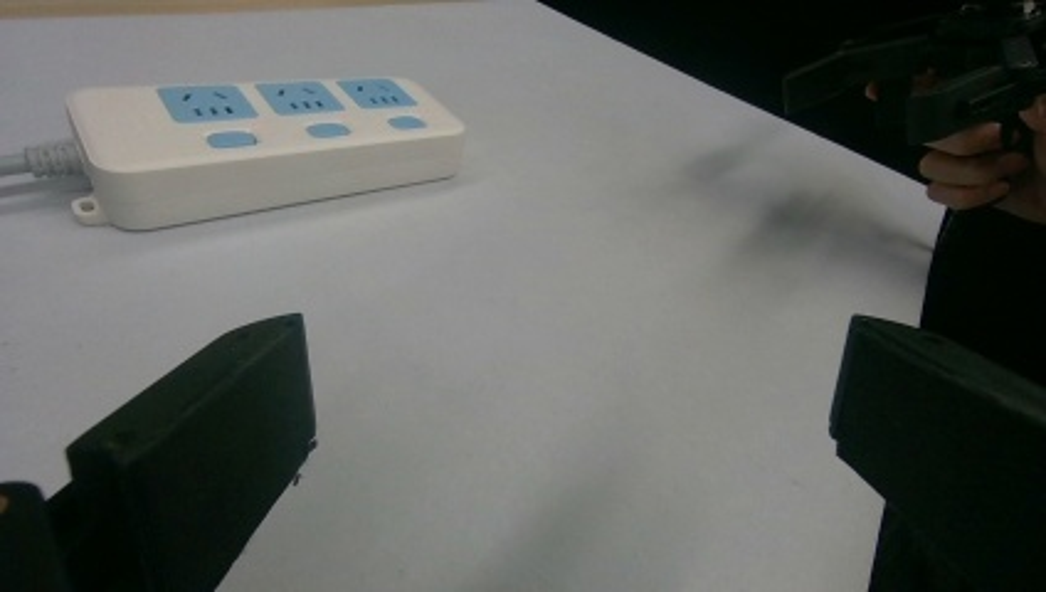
| the power strip long side | 161 mm |
